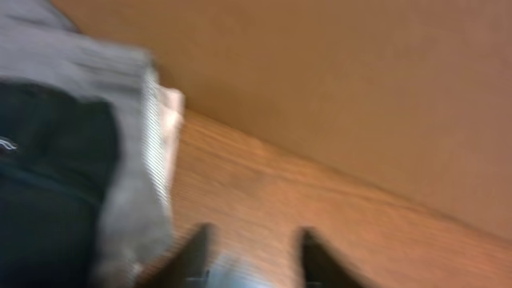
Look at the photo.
<question>Is it a move to the right to line the TCP up with the black garment at (59, 150)?</question>
<answer>nope</answer>
<question>Project the fingertip-to-black garment at (59, 150) vector onto the approach axis: how long is it?</question>
<answer>7.2 cm</answer>
